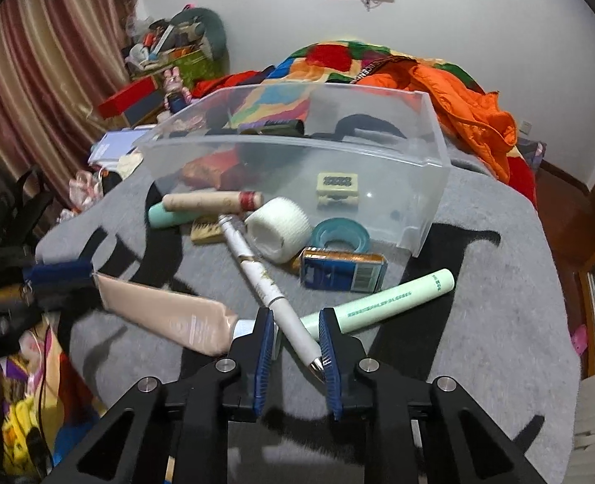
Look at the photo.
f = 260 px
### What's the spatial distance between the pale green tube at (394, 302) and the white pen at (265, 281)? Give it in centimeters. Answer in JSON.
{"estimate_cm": 7.4}

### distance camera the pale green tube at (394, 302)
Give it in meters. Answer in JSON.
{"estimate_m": 0.136}

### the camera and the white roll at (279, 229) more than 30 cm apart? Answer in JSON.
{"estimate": false}

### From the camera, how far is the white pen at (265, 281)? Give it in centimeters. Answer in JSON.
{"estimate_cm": 14.2}

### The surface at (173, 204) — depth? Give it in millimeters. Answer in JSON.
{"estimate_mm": 186}

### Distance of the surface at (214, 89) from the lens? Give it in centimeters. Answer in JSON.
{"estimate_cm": 106.2}

